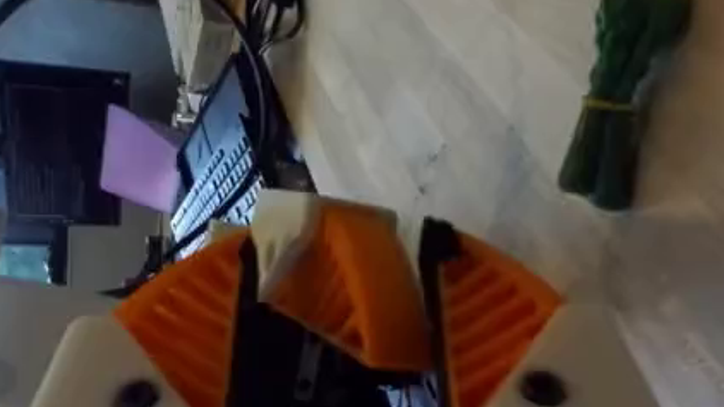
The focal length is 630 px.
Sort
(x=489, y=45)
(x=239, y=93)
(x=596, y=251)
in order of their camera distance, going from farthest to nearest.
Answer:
(x=239, y=93) → (x=489, y=45) → (x=596, y=251)

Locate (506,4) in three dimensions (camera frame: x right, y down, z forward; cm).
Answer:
(8.8, -12.1, 39.5)

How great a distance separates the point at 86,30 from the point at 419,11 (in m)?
3.049

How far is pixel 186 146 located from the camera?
41.40 inches

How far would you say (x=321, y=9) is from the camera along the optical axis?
0.686m

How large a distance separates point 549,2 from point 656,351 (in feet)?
0.638

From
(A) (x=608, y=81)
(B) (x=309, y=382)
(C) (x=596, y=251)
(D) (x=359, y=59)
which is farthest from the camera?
(D) (x=359, y=59)

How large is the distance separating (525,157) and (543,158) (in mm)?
15

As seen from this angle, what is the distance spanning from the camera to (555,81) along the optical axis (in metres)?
0.352

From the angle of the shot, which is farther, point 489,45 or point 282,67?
point 282,67

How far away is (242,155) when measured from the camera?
776 mm

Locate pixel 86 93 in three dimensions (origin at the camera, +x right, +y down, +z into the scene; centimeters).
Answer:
(-90.7, -36.2, 202.7)

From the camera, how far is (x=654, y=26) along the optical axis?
27.9cm

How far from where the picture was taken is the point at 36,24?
299.4 centimetres

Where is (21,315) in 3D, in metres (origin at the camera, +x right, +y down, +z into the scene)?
(-0.141, 0.046, 0.248)

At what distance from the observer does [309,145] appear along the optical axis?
27.20 inches

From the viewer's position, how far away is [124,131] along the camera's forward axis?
202.6 cm

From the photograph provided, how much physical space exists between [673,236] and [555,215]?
0.073 m

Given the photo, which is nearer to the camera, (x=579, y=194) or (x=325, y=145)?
(x=579, y=194)

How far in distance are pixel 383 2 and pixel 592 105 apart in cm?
30.1

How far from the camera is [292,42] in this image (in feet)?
2.537

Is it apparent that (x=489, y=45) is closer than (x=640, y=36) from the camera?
No

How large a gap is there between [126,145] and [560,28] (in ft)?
6.274
